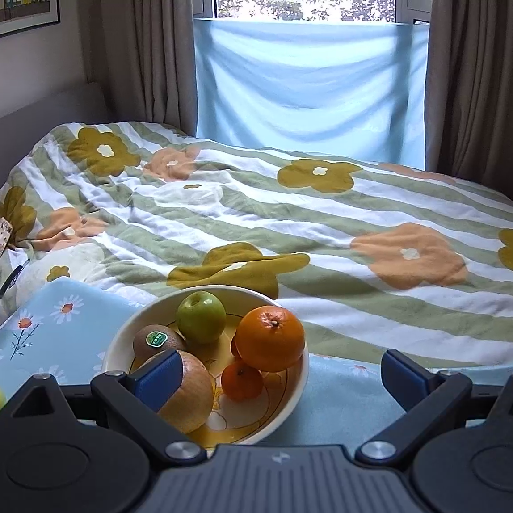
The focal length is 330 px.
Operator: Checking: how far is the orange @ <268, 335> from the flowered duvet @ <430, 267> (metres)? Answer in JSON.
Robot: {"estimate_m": 0.564}
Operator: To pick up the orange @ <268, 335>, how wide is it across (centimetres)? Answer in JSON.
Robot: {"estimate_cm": 6.0}
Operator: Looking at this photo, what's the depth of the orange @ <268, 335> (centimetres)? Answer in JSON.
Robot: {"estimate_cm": 27.1}
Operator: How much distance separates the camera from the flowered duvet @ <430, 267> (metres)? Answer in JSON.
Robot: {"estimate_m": 0.706}
